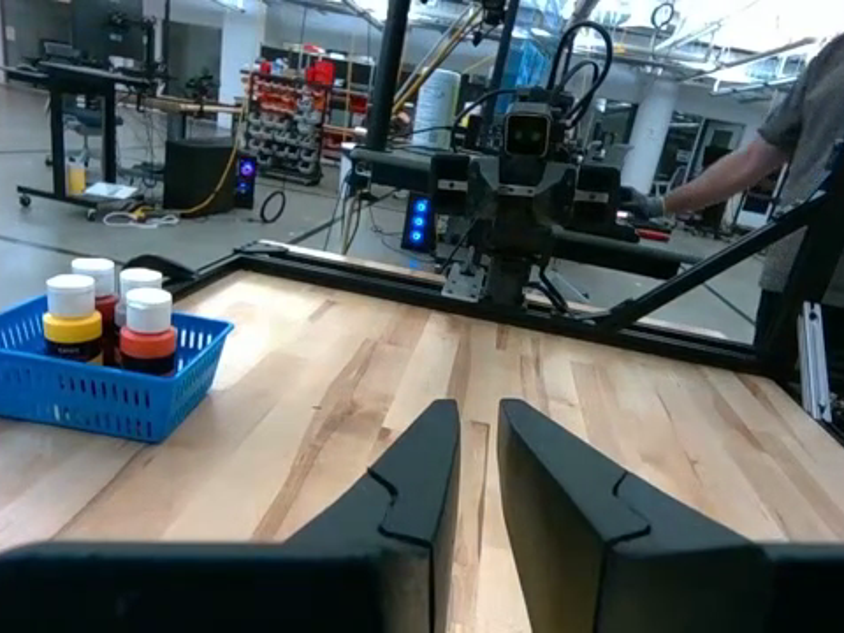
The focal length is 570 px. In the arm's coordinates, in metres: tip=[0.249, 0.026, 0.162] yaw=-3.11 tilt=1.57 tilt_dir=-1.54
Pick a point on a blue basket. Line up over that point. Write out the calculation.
Blue basket: at (20, 380)
Going straight down, the gripper lands: below the image
Offset right in the image ≈ -0.252 m
Offset up in the image ≈ 0.232 m
Image right, in the arm's axes = (cos(yaw), sin(yaw)) = (cos(-3.11), sin(-3.11)) = (-1.000, -0.032)
Image up, in the arm's axes = (-sin(yaw), cos(yaw)) = (0.032, -1.000)
Move = offset right · image right + offset up · image up = -0.252 · (-1.000, -0.032) + 0.232 · (0.032, -1.000) = (0.259, -0.224) m
Goal = tip + move = (0.249, 0.026) + (0.259, -0.224) = (0.508, -0.198) m
Length of the move = √(0.259² + (-0.224)²) = 0.342 m
Lined up to begin with (within 0.02 m)? 0.342 ≥ 0.02, so no
